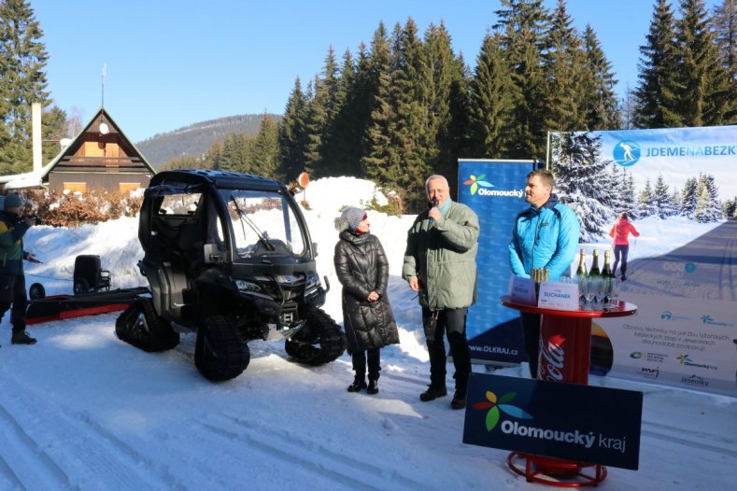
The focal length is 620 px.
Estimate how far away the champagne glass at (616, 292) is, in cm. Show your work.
Endpoints: (616, 278), (615, 305)
Actual span ≈ 17.8 cm
Span in the image = √((616 − 615)² + (305 − 278)²) = 27 px
Depth = focal length × actual span ÷ span in the image = 620 × 17.8 ÷ 27 = 408.7 cm
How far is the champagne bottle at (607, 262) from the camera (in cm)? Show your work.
Endpoints: (605, 250), (607, 277)
Actual span ≈ 18.7 cm
Span in the image = √((607 − 605)² + (277 − 250)²) = 27 px
Depth = focal length × actual span ÷ span in the image = 620 × 18.7 ÷ 27 = 429.4 cm
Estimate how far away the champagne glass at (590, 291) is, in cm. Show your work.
Endpoints: (591, 276), (588, 306)
Actual span ≈ 19.3 cm
Span in the image = √((591 − 588)² + (306 − 276)²) = 30 px
Depth = focal length × actual span ÷ span in the image = 620 × 19.3 ÷ 30 = 398.9 cm
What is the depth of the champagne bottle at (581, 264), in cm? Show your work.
Endpoints: (580, 248), (582, 276)
Actual span ≈ 19.9 cm
Span in the image = √((582 − 580)² + (276 − 248)²) = 28 px
Depth = focal length × actual span ÷ span in the image = 620 × 19.9 ÷ 28 = 440.6 cm
